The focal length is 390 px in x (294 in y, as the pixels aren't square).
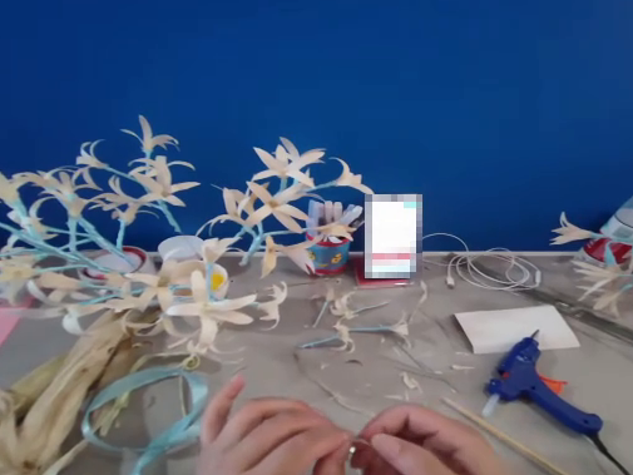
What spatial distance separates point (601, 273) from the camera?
19.44 inches

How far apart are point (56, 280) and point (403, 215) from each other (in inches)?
15.20

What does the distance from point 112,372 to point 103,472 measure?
118 millimetres

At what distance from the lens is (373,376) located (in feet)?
1.416

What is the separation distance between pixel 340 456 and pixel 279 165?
11.56 inches

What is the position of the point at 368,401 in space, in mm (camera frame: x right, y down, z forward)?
(56, 231, 405)

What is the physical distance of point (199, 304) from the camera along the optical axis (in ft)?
0.797

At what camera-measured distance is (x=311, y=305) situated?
0.524m

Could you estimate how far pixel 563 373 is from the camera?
1.424 ft

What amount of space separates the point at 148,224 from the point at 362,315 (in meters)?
0.314

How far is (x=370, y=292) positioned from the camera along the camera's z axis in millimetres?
543

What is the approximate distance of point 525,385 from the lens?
399 millimetres

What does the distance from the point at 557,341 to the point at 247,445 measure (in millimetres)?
416

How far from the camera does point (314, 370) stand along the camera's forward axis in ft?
1.439

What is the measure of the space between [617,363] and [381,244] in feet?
1.126

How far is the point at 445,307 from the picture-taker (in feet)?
1.689

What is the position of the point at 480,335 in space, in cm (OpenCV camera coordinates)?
(20.5, 16.2, 46.9)

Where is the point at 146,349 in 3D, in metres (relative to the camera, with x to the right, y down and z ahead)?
(-0.195, 0.173, 0.464)
